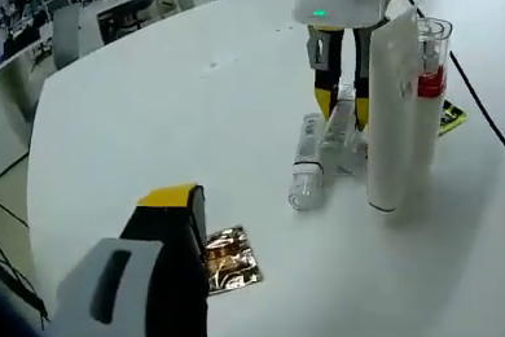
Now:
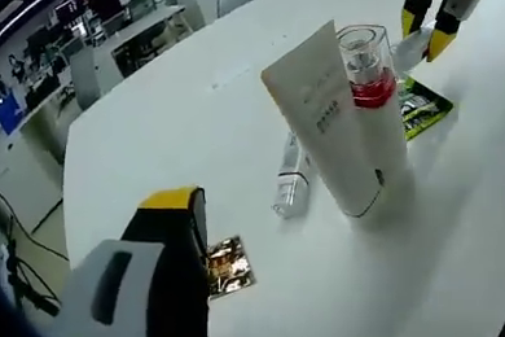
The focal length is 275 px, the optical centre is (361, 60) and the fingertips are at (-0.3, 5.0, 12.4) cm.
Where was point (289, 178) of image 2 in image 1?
[306, 167]
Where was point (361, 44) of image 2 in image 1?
[428, 34]
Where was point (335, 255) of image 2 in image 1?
[357, 253]
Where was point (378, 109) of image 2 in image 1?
[435, 101]
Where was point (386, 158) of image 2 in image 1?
[423, 155]
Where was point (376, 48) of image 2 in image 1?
[441, 42]
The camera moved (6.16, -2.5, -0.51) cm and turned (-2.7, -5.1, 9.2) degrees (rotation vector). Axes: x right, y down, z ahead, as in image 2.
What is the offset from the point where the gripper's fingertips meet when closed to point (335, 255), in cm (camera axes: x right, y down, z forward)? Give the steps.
In image 1: (357, 253)
Lens distortion: too large to triangulate
Depth ≈ 20.1 cm
Right of the camera ≈ -2.3 cm
Down from the camera ≈ 17.6 cm
From the fingertips = (right, down, depth) - fingertips = (-2.3, 17.6, 20.1) - (-0.3, 5.0, 12.4) = (-2.0, 12.6, 7.7) cm
Would closing now pinch that exact spot? no
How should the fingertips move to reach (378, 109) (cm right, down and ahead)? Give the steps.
In image 1: (435, 101)
Lens distortion: small
Without the rotation = (435, 101) rotated by (2.7, 5.1, -9.2) degrees = (466, 74)
Parallax in x = 466 - 378 = 88 px
Pixels from centre = 466 - 361 = 105 px
Depth = (focal length × move right - pixels from centre × move ahead) / parallax = (275 × 6.16 - 105 × (-0.51)) / 88 = (1694 - (-53.55)) / 88 = 1747.55 / 88 = 19.9 cm
Right of the camera = (x - centre x) × depth / focal length = (378 - 361) × 19.9 / 275 = 1.2 cm
Down from the camera = (y - centre y) × depth / focal length = (109 - 60) × 19.9 / 275 = 3.5 cm
From the fingertips = (right, down, depth) - fingertips = (1.2, 3.5, 19.9) - (-0.3, 5.0, 12.4) = (1.5, -1.5, 7.5) cm
Would closing now pinch that exact spot? no
